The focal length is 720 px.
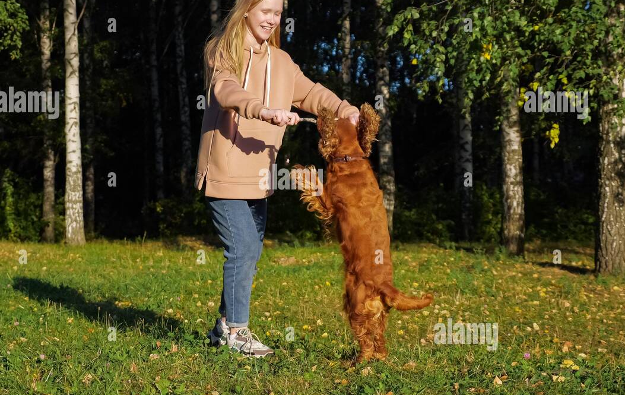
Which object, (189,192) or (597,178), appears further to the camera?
(189,192)

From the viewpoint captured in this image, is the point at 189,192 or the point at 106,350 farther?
the point at 189,192

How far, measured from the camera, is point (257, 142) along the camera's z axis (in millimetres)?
5204

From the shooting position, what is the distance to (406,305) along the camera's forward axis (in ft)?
16.0

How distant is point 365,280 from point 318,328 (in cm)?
234

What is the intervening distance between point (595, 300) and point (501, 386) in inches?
213

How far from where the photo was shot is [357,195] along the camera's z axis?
4887 millimetres

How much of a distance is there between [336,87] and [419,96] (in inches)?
360

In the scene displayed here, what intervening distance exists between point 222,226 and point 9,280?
240 inches

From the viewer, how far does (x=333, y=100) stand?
5452mm

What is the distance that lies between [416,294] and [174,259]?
5.11 metres

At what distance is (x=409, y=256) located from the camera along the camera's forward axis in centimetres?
1368

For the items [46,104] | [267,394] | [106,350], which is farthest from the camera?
[46,104]

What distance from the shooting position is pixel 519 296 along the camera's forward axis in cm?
971

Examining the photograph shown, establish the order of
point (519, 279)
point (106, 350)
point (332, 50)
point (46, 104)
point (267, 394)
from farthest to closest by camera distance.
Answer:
point (332, 50) > point (46, 104) > point (519, 279) > point (106, 350) > point (267, 394)

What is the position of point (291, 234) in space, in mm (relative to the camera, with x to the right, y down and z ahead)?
(-575, 988, 19260)

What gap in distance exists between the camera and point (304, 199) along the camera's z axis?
499 centimetres

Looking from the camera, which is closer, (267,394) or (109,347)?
(267,394)

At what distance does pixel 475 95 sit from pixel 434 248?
174 inches

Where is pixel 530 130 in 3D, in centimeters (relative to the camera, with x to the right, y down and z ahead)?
(556, -171, 1858)

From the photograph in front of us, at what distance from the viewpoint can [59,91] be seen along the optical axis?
21222 millimetres

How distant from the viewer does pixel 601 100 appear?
11.7 m

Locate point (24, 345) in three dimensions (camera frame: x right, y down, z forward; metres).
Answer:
(-2.46, 1.26, 6.04)
